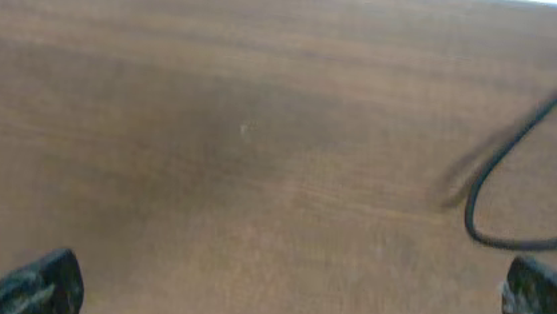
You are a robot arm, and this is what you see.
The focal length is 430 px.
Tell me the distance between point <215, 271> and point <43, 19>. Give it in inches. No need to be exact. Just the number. 13
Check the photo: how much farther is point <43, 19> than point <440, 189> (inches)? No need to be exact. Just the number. 5
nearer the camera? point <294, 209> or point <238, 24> point <294, 209>
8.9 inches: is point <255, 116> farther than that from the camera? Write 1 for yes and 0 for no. 1
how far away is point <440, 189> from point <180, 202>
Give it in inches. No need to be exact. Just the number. 8
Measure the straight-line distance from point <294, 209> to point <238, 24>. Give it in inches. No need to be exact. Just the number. 8
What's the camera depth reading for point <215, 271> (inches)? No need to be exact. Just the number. 12
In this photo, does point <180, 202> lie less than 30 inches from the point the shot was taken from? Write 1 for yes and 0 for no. 1
